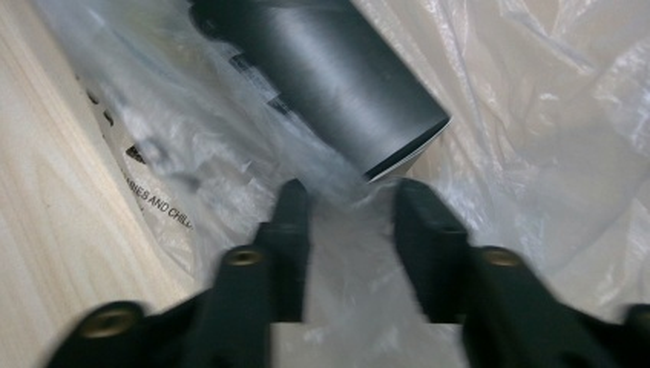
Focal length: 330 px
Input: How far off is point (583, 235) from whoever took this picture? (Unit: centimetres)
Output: Roughly 14.9 cm.
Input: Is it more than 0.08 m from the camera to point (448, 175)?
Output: Yes.
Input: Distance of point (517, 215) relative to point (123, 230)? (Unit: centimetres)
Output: Roughly 17.6 cm.
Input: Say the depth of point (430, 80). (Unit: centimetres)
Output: Roughly 16.8 cm.
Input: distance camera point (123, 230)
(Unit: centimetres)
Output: Roughly 14.5 cm.
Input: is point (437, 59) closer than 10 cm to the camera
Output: No.
